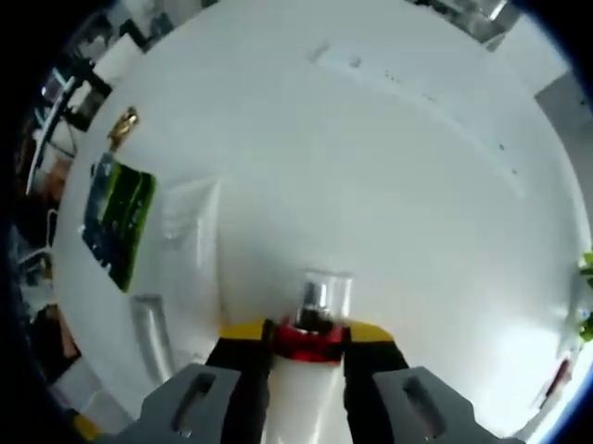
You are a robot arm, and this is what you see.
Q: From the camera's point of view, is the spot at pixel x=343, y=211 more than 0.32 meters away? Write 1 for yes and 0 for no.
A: 0
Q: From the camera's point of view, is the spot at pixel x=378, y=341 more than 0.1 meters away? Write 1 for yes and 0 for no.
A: 0
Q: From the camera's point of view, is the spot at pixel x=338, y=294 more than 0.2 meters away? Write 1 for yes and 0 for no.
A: 0
